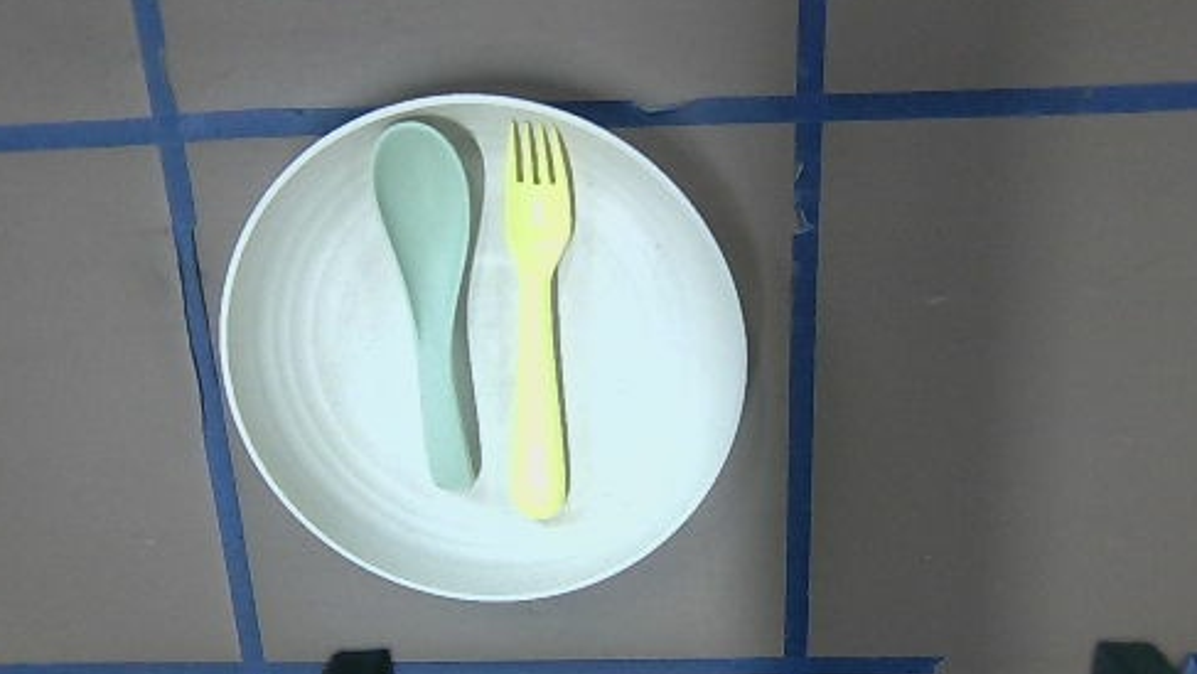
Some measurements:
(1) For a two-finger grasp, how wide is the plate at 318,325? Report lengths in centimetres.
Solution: Maybe 19.8 cm.
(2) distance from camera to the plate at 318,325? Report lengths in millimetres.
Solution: Estimated at 451 mm.
